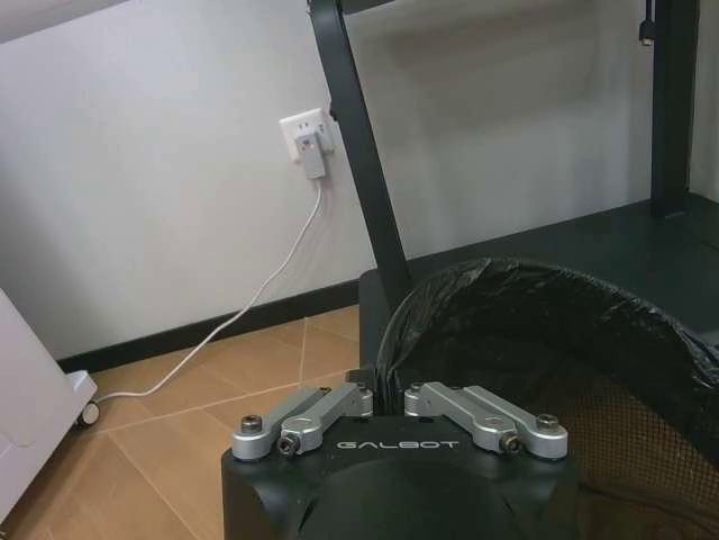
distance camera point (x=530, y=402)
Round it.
About 0.31 m

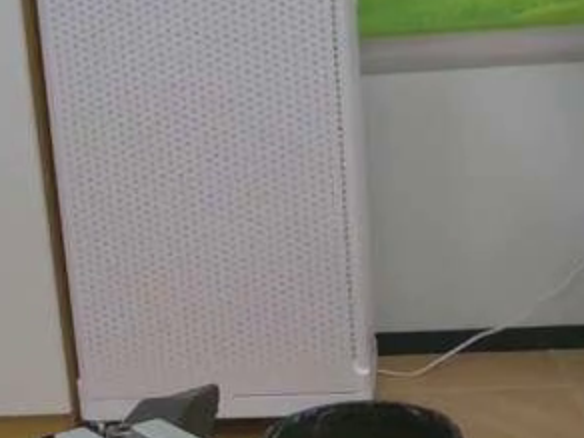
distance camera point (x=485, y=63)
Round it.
About 1.79 m

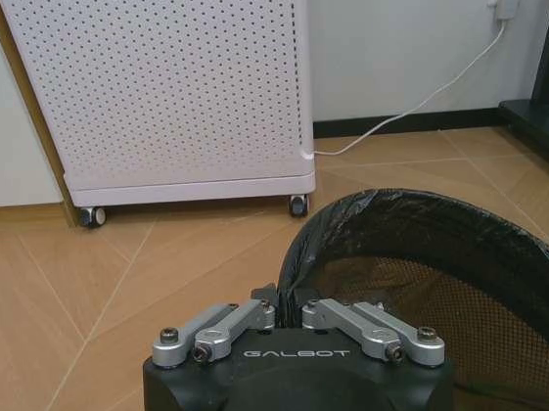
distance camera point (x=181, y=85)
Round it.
About 0.73 m

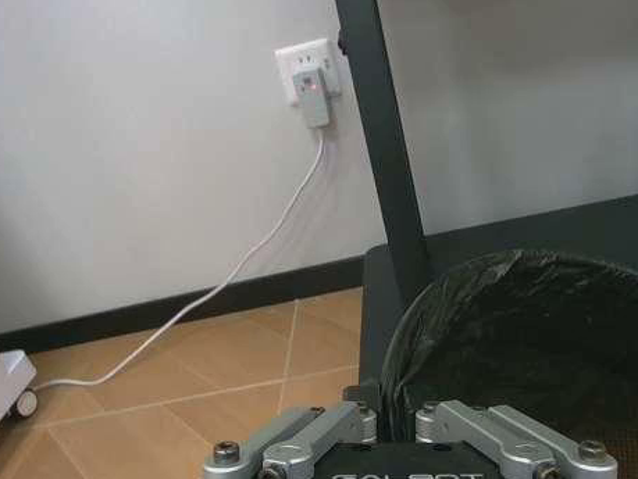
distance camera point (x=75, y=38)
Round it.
About 0.87 m

